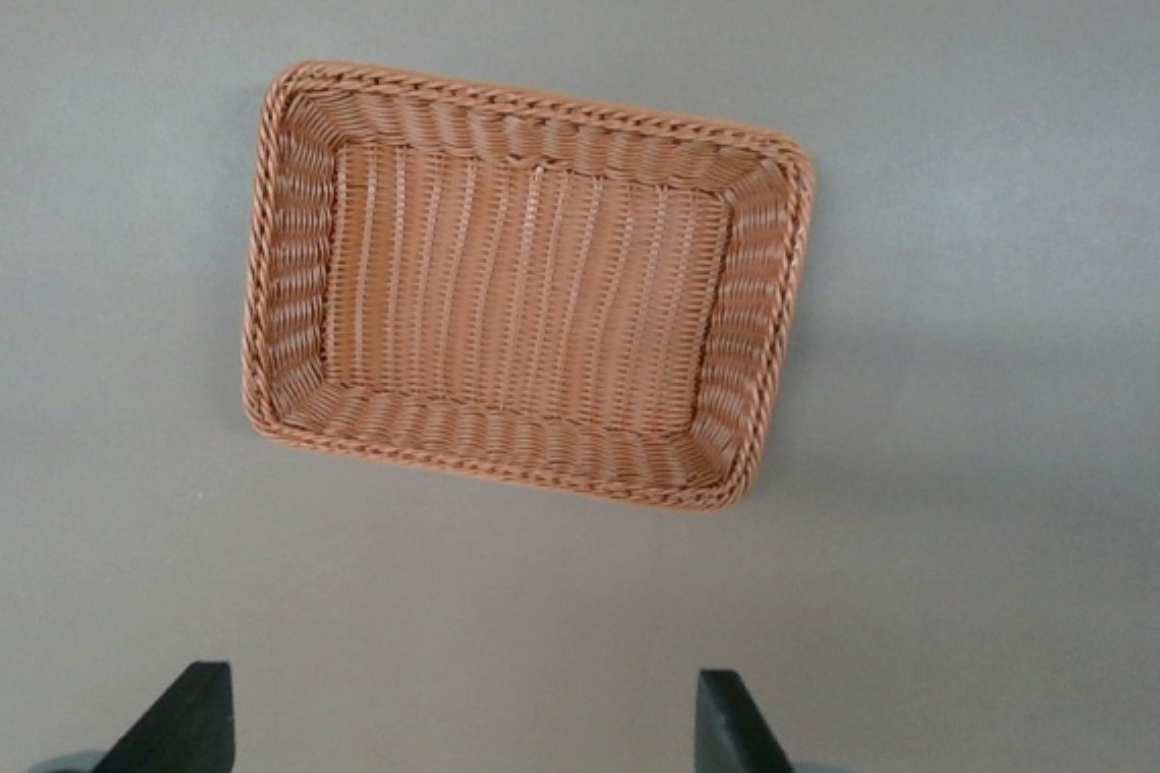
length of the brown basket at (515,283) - 34.6 cm.
